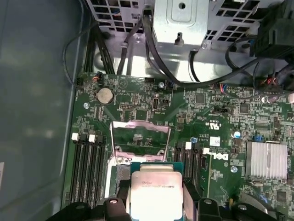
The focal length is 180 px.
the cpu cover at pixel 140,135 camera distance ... 23 centimeters.
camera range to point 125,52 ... 26 centimeters.
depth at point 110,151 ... 23 centimeters.
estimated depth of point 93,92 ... 24 centimeters.
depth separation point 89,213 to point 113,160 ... 13 centimeters.
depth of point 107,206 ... 10 centimeters.
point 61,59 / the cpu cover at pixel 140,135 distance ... 13 centimeters.
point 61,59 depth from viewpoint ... 20 centimeters.
